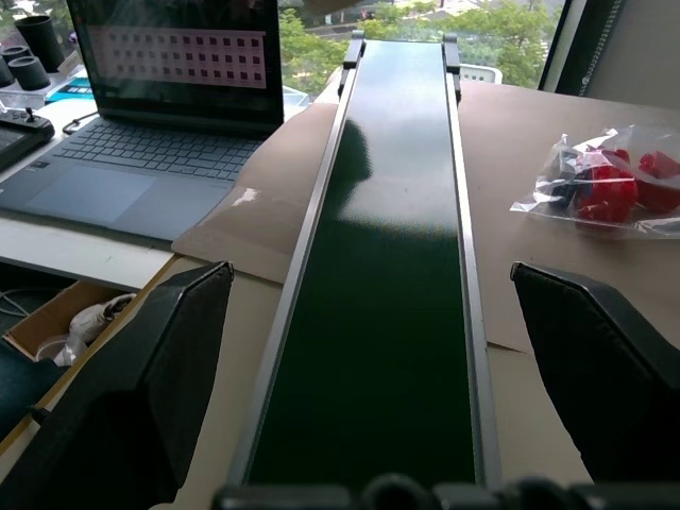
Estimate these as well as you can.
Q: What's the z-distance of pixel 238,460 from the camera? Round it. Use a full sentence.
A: Measured from the camera, pixel 238,460 is 14 centimeters away.
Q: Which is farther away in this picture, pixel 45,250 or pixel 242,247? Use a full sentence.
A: Between pixel 45,250 and pixel 242,247, the object deeper in the scene is pixel 45,250.
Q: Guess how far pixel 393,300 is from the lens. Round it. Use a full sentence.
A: In this image, the depth of pixel 393,300 is roughly 19 centimeters.
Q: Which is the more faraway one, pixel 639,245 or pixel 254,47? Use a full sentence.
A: Of pixel 639,245 and pixel 254,47, the camera is farther from pixel 254,47.
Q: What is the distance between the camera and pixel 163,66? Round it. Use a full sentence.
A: By my estimate, pixel 163,66 is 52 centimeters from the camera.
